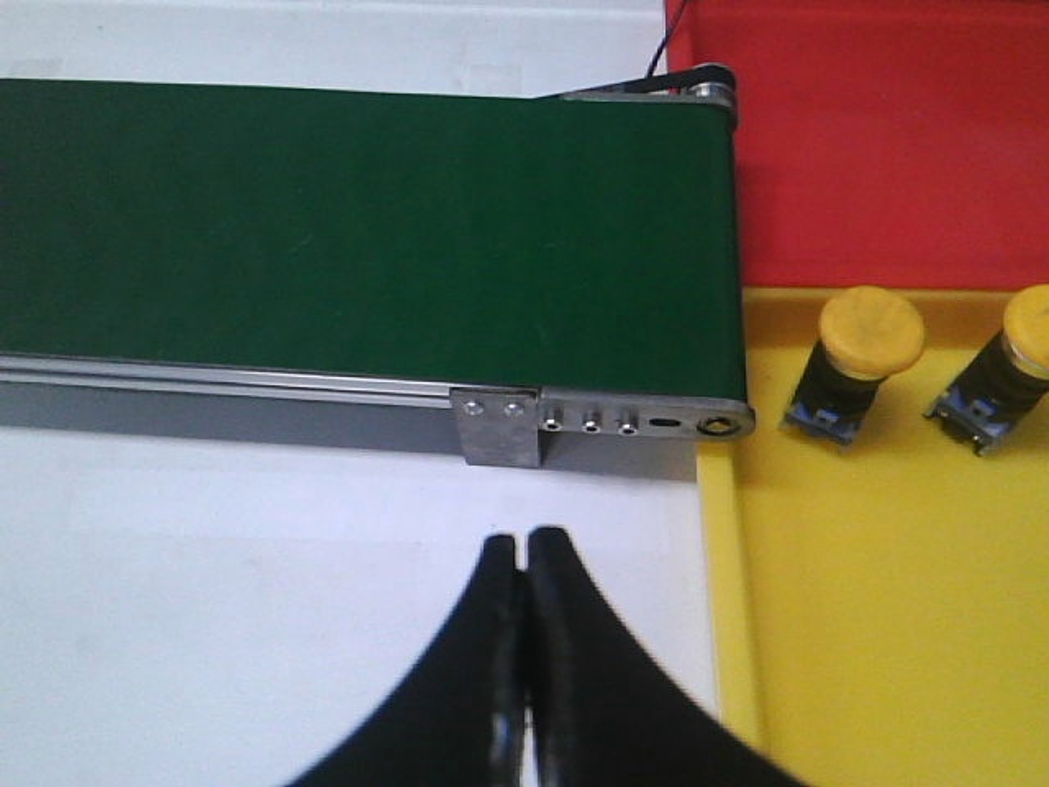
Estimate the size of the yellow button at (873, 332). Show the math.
True size ~ 3.7 cm
Edge pixels: (820, 332), (923, 332)
Apparent size = 923 - 820 = 103 px
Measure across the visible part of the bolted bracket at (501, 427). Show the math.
True size ~ 3.3 cm
Edge pixels: (458, 427), (536, 427)
Apparent size = 536 - 458 = 78 px
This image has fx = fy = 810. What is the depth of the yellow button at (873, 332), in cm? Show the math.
Distance = focal length * true size / apparent size = 810 * 3.7 / 103 = 29.1 cm
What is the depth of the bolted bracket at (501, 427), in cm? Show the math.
Distance = focal length * true size / apparent size = 810 * 3.3 / 78 = 34.3 cm
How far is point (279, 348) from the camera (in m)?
0.315
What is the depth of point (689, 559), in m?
0.342
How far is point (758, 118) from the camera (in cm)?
45.8
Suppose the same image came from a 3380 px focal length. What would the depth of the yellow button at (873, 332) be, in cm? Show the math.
Distance = focal length * true size / apparent size = 3380 * 3.7 / 103 = 121.4 cm
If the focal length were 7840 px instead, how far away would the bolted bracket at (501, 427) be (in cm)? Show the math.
Distance = focal length * true size / apparent size = 7840 * 3.3 / 78 = 331.7 cm
